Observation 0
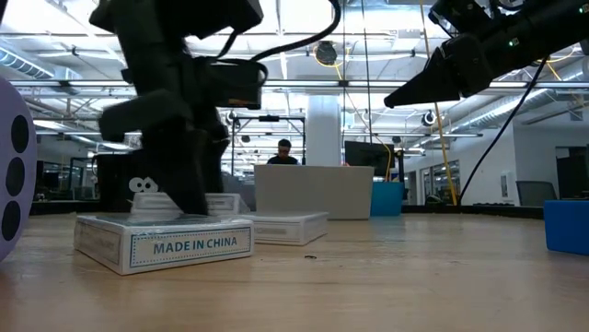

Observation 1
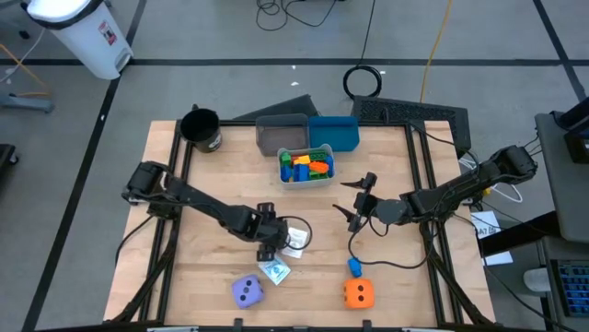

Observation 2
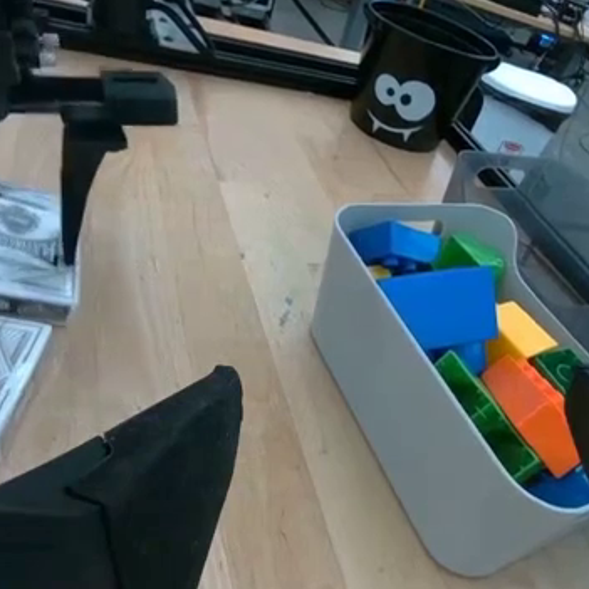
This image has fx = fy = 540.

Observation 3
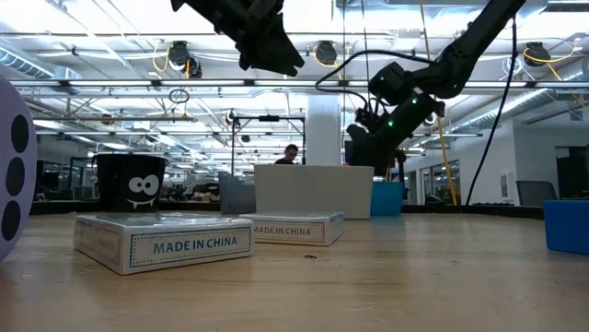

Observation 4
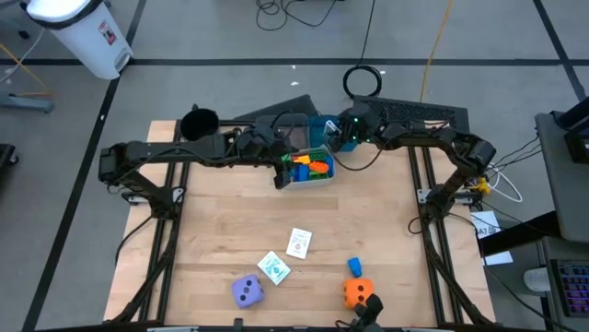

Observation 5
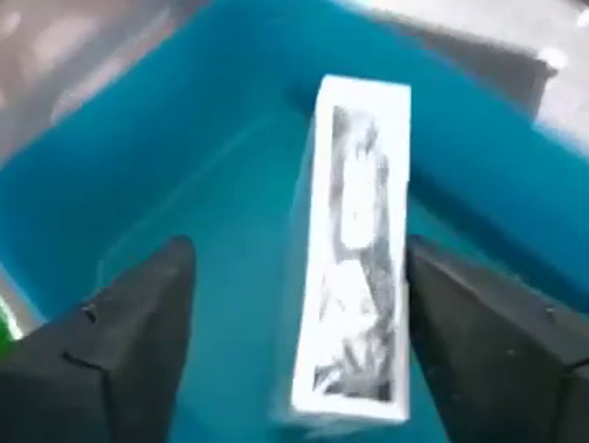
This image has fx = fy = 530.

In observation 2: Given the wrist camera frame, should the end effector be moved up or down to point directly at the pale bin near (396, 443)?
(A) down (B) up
(A) down
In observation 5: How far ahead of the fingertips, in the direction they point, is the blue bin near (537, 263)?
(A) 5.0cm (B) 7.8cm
(A) 5.0cm
